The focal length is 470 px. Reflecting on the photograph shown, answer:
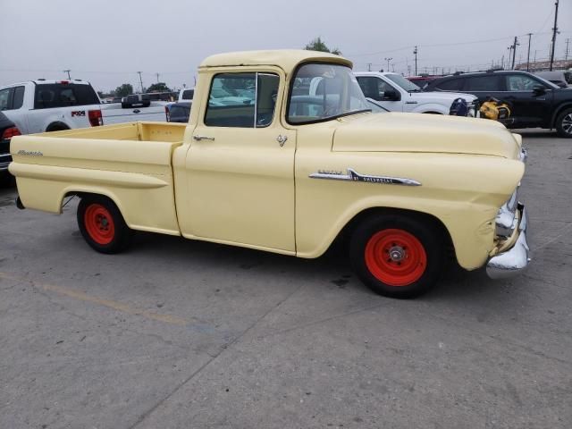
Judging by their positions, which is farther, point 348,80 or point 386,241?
point 348,80

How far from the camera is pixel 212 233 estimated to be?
14.1ft

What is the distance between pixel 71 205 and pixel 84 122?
10.8 feet

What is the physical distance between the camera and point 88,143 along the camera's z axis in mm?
4742

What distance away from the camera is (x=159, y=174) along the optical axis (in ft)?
14.4

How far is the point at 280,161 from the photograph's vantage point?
12.6 ft

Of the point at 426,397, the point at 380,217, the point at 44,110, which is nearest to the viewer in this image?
the point at 426,397

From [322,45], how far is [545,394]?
190 feet

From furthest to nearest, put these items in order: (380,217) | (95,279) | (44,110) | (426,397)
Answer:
(44,110) > (95,279) > (380,217) > (426,397)

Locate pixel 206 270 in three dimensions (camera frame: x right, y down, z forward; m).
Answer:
(-0.77, 0.54, 4.56)

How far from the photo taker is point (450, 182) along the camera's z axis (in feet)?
10.8

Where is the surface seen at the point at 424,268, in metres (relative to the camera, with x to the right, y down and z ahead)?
(1.06, 0.42, 3.64)

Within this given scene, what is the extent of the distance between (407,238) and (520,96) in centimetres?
1022

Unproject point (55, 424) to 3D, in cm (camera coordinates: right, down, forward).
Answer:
(-126, 115, 258)

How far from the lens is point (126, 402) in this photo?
2734mm

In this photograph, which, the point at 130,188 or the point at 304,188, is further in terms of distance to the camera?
the point at 130,188

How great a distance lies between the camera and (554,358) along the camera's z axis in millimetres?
2928

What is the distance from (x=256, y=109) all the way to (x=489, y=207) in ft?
6.57

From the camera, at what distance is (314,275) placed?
4301mm

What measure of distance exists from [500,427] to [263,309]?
1867 mm

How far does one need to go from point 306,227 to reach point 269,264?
0.91 m

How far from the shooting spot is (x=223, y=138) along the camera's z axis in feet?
13.6

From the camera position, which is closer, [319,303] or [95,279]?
[319,303]
